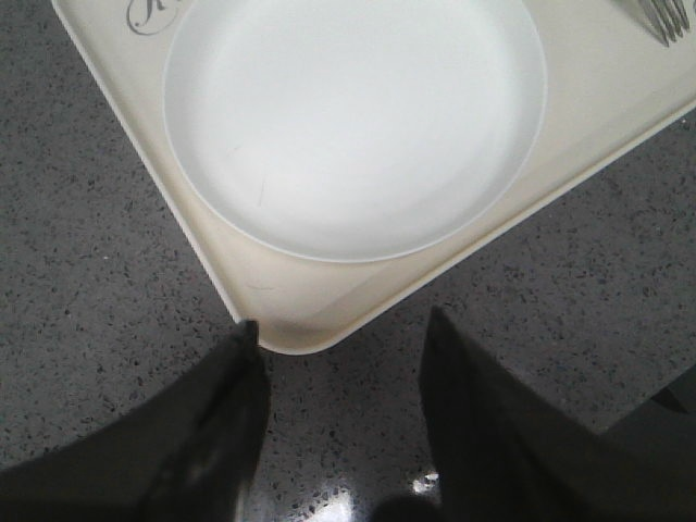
Please report the distance between the lens and the spot at (317, 145).
(A) 27.0 cm (B) 12.5 cm
Answer:
(A) 27.0 cm
Which is nearest the camera out of the spot at (484, 477) and the spot at (303, 352)?
(A) the spot at (484, 477) (B) the spot at (303, 352)
Answer:
(A) the spot at (484, 477)
Distance of the spot at (375, 187) from camera < 10 cm?
(A) No (B) Yes
Answer:
(A) No
Depth to the spot at (410, 147), please.
(A) 16.8 cm (B) 42.2 cm (C) 66.8 cm (D) 26.6 cm
Answer:
(D) 26.6 cm
What depth would a depth sensor at the camera report for the spot at (483, 488)?
(A) 13.7 cm (B) 8.7 cm (C) 5.5 cm (D) 21.7 cm
Answer:
(B) 8.7 cm
How much is the distance from the spot at (483, 488) to the spot at (375, 187)?
(A) 18.7 cm (B) 8.9 cm
Answer:
(A) 18.7 cm
Straight-line distance, the spot at (410, 147) to the spot at (303, 352)?
(A) 21.9 cm (B) 3.0 cm (C) 5.8 cm (D) 11.3 cm
Answer:
(D) 11.3 cm
